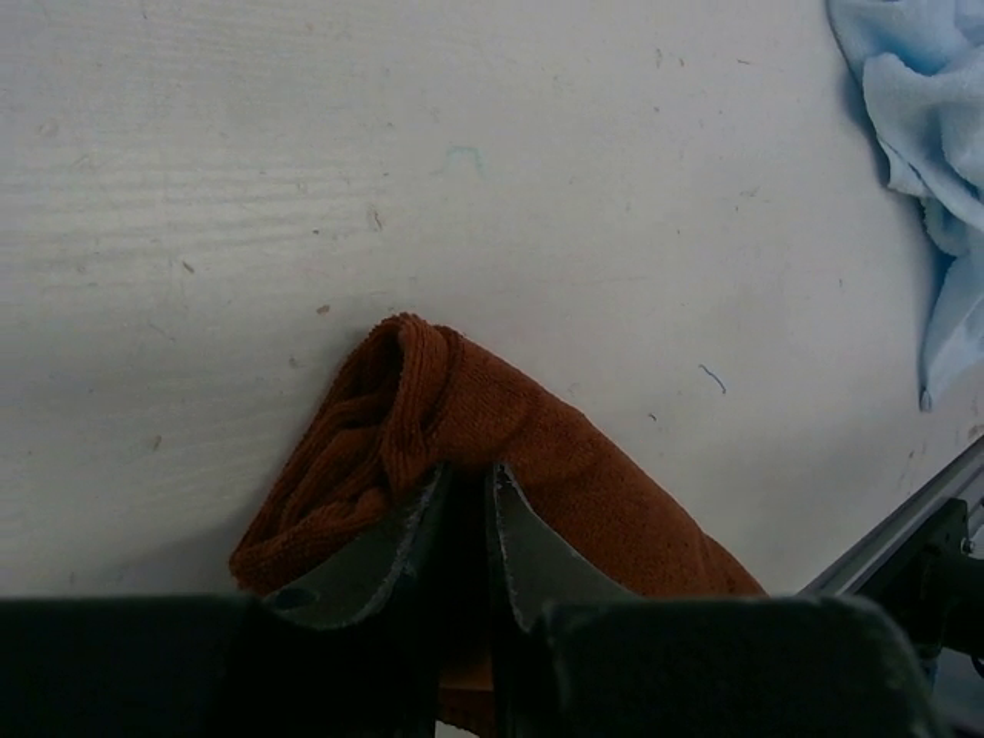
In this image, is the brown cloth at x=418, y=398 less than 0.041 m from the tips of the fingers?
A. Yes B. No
A
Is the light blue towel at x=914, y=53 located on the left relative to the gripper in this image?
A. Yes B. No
B
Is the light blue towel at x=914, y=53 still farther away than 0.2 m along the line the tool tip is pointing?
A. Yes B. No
A
